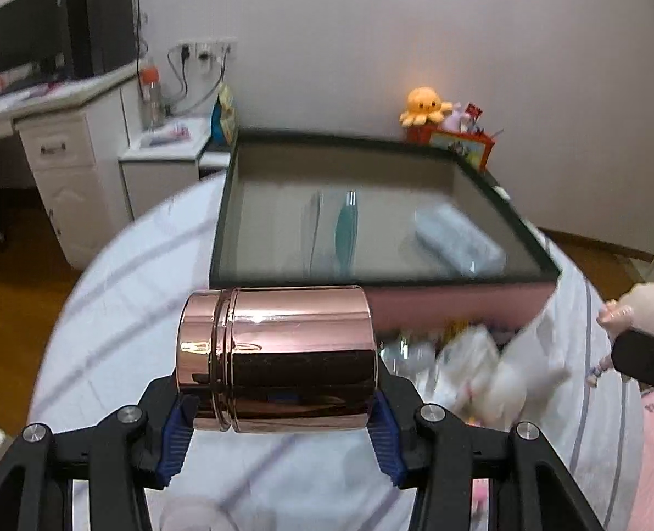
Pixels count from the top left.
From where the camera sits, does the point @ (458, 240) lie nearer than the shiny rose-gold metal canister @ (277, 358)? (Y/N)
N
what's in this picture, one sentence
A black gripper holds a shiny rose-gold canister in front of a dark-rimmed box on a white round table, with a desk and small toys in the background.
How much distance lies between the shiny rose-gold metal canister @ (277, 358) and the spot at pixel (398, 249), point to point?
approx. 25.5 centimeters
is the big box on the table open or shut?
It's open at the top.
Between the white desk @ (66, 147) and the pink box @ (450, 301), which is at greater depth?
the white desk
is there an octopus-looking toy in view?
Yes, a yellow-orange one.
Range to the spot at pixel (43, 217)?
approx. 132.1 centimeters
